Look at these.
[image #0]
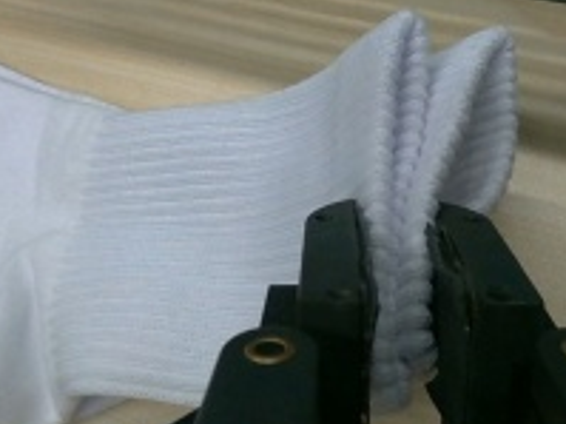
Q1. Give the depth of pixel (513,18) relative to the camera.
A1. 16.5 centimetres

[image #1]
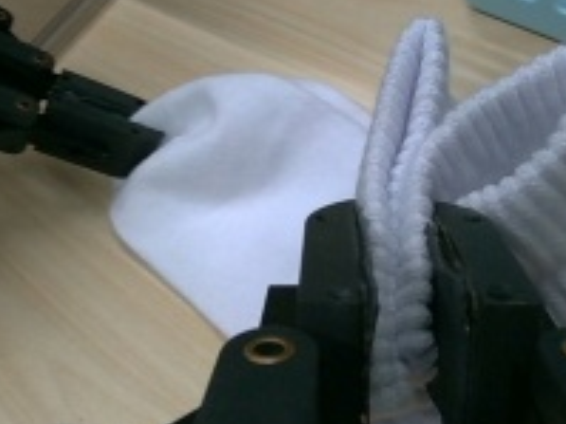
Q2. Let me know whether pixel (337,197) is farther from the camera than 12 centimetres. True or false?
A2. true

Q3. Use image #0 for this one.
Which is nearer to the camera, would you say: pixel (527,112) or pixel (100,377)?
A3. pixel (100,377)

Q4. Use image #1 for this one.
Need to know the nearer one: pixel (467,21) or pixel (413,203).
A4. pixel (413,203)

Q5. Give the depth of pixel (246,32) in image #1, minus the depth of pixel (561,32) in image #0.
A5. 10.7 centimetres

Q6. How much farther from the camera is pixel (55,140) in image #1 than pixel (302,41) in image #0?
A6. 3.6 centimetres

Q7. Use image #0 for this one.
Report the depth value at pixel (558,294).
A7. 13.5 centimetres

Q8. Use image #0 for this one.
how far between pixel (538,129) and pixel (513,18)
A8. 3.5 centimetres

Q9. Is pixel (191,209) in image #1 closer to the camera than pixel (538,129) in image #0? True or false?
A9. false

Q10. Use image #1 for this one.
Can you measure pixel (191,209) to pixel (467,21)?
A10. 12.4 centimetres

